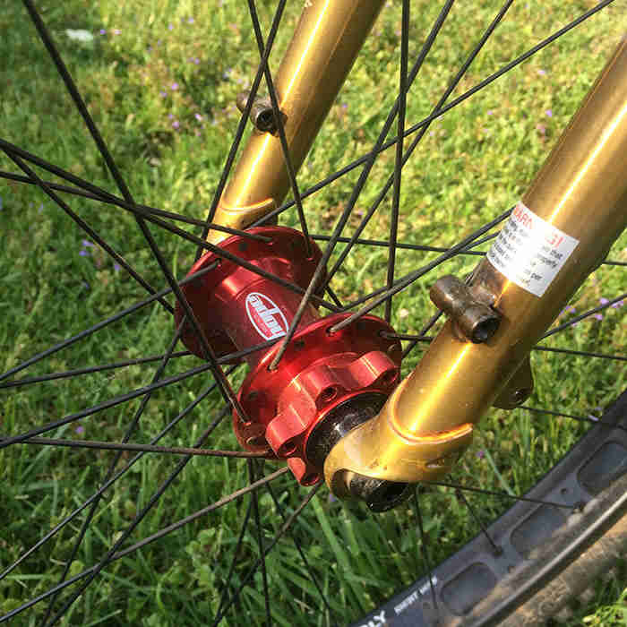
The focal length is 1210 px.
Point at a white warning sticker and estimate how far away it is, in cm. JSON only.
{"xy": [530, 250], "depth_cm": 38.1}
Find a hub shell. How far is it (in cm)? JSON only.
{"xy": [304, 357], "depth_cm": 43.5}
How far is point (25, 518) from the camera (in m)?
0.594
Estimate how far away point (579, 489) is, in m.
0.543
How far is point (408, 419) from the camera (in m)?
0.404
